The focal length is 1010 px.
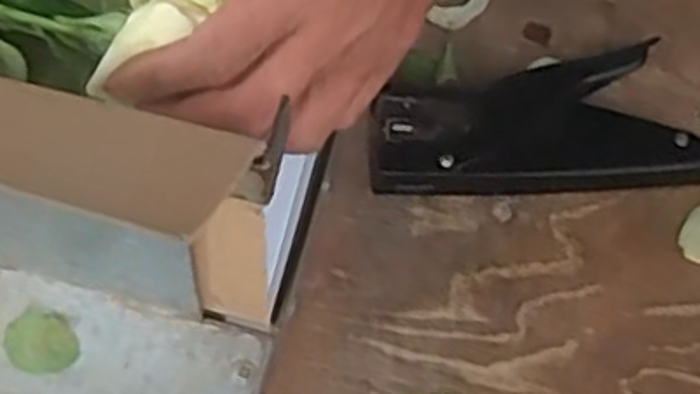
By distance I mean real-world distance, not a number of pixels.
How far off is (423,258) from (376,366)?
0.055m

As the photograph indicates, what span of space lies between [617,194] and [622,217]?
0.036 feet

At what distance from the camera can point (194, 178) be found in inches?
9.65

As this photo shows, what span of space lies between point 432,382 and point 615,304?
8.9 cm

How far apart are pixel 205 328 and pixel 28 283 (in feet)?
0.249

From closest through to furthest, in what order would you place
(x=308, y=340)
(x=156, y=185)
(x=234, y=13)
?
(x=156, y=185) → (x=234, y=13) → (x=308, y=340)

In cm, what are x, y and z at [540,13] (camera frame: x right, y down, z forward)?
(9.6, -9.4, 52.1)

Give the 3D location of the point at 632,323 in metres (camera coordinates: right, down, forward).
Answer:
(0.123, 0.055, 0.451)

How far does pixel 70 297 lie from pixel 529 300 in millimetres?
199

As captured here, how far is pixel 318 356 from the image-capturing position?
431 mm

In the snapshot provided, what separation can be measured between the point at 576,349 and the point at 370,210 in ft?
0.355

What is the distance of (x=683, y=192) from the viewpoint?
47.8 cm

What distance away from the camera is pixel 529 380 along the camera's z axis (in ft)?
1.429

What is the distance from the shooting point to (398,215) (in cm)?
46.5

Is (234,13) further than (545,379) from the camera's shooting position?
No

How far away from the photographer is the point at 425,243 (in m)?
0.458

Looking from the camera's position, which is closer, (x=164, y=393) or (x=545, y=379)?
(x=164, y=393)

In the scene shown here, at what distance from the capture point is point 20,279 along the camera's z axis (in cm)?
40.8

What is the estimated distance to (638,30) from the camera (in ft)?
1.709

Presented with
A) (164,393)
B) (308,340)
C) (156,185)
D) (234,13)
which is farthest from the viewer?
(308,340)

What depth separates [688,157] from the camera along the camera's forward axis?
1.529 feet

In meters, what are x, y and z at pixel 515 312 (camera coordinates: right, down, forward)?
(0.072, 0.051, 0.449)
